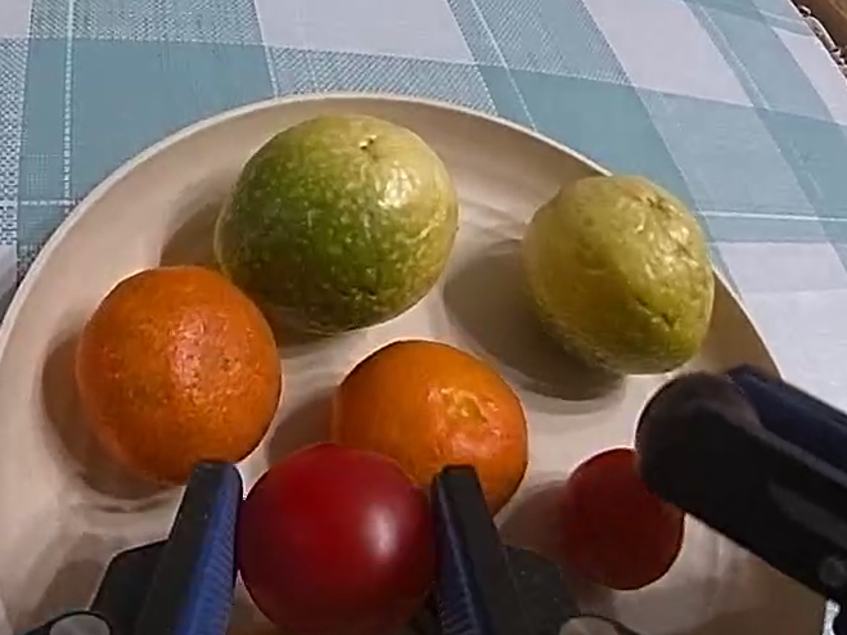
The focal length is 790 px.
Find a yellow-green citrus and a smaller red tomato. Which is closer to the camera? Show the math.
Yellow-green citrus: pixel (621, 273), depth ≈ 19.3 cm
Smaller red tomato: pixel (621, 536), depth ≈ 17.2 cm
Compare the depths: 17.2 < 19.3
Closer: smaller red tomato
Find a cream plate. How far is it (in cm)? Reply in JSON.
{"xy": [49, 324], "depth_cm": 17.1}
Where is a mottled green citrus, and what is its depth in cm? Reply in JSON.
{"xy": [338, 221], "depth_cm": 17.5}
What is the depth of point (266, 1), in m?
0.290
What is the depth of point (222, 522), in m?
0.102
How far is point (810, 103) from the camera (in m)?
0.385
